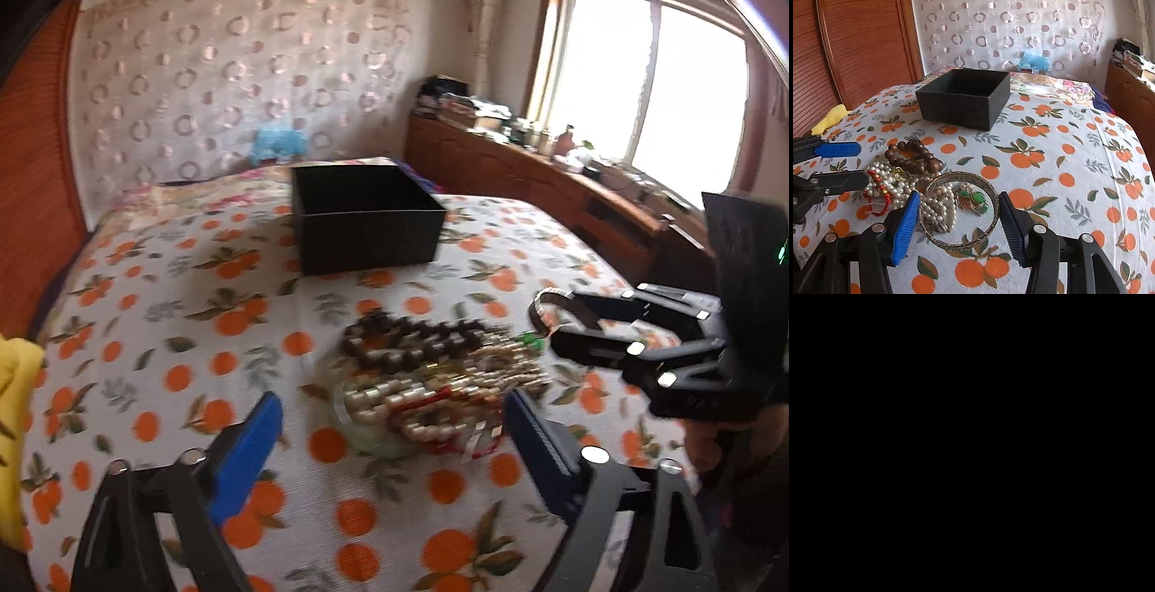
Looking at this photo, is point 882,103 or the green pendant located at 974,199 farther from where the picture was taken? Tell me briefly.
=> It would be point 882,103.
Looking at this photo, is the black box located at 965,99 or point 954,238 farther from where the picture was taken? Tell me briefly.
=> It would be the black box located at 965,99.
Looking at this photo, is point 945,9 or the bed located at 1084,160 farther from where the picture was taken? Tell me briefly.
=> It would be point 945,9.
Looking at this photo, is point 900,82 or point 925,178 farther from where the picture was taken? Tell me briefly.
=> It would be point 900,82.
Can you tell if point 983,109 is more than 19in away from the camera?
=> no
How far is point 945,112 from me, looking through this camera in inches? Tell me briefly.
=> About 10.3in.
